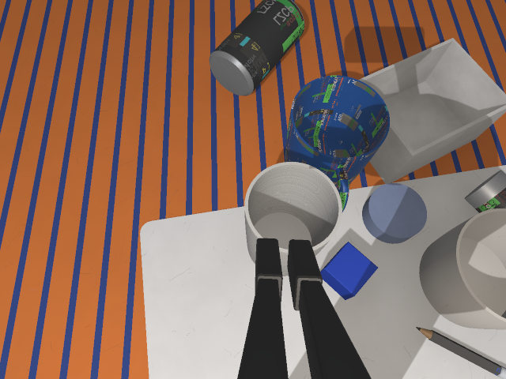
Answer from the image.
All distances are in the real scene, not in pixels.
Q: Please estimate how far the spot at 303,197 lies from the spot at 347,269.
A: 0.081 m
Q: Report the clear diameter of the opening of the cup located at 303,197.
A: 0.072 m
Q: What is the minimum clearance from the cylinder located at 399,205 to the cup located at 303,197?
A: 0.060 m
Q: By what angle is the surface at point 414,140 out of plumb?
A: 90°
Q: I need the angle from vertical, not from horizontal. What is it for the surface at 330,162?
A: 0°
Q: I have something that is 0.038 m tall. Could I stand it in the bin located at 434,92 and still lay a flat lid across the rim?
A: yes
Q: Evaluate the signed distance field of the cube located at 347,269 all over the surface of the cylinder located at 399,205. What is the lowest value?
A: 0.038 m
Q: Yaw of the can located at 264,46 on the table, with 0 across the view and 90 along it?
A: 55°
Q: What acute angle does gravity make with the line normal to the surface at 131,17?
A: 0°
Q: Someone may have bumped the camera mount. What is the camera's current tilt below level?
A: 68°
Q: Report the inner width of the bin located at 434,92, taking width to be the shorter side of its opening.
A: 0.094 m
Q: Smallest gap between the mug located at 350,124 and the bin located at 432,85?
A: 0.014 m
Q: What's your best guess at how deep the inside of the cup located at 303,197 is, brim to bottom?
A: 0.115 m
